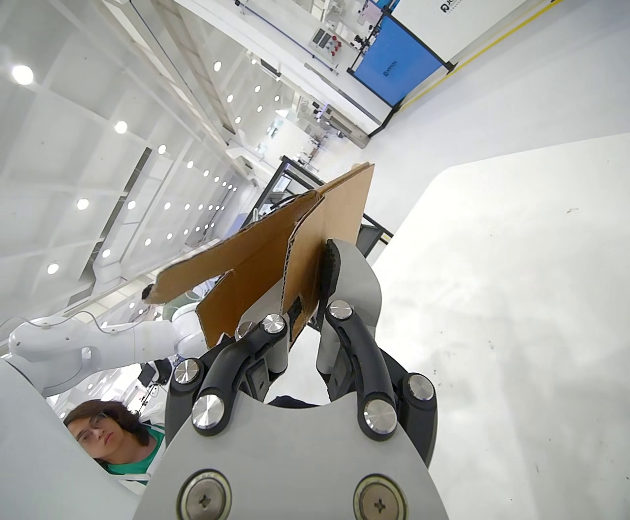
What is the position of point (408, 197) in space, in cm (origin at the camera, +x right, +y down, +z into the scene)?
(103.6, -57.1, 207.6)

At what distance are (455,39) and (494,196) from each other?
339.8 centimetres

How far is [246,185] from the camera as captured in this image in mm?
6160

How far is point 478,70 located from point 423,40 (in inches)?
35.59

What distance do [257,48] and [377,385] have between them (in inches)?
172.32

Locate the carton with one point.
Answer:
(275, 256)

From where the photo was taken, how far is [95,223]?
4.119 m

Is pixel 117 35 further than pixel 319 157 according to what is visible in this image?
No

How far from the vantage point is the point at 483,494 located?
0.223 meters

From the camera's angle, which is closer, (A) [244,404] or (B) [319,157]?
(A) [244,404]

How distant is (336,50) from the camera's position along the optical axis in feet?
10.887

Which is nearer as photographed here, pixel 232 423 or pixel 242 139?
pixel 232 423

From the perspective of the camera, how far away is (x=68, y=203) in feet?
11.305

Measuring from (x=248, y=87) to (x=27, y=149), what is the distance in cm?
437.9

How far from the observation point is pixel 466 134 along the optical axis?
1.727m

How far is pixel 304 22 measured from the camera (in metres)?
3.159

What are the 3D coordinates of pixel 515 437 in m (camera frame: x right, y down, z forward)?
(0.241, 0.188, 0.227)

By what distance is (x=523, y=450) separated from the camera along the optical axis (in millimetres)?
214
